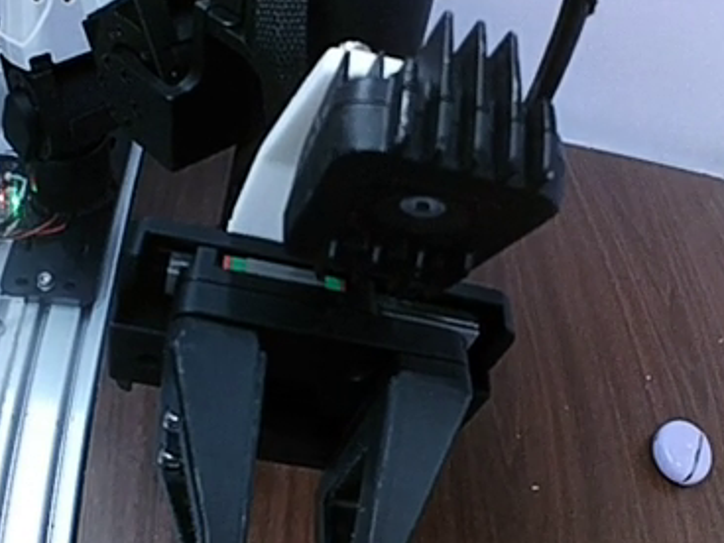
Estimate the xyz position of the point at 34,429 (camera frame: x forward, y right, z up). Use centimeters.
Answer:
(36.3, -19.8, -9.5)

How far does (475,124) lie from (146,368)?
0.409ft

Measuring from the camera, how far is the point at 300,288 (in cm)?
15.4

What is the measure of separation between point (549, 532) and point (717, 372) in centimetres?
23.8

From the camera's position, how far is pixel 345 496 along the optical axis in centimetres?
17.0

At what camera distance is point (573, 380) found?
0.481 m

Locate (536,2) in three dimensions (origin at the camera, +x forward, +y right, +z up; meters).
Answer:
(0.608, 0.173, 0.264)

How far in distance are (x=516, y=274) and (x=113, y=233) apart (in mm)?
317

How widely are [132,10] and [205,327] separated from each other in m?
0.155

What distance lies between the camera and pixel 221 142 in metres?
0.257

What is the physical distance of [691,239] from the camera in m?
0.627

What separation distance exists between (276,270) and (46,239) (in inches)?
13.99

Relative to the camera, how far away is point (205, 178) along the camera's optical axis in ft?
1.722

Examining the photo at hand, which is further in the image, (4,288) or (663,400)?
(663,400)

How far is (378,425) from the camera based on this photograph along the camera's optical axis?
0.145 m

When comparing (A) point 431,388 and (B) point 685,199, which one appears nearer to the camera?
(A) point 431,388

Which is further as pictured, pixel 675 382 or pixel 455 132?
pixel 675 382

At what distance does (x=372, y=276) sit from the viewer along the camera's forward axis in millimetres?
127

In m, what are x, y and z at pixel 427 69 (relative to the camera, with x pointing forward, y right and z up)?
(0.087, 0.009, 0.027)

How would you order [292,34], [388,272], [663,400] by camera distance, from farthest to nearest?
1. [663,400]
2. [292,34]
3. [388,272]

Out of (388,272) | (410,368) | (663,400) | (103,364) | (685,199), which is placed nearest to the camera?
(388,272)

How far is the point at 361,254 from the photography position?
120 mm

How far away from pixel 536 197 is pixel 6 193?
489mm
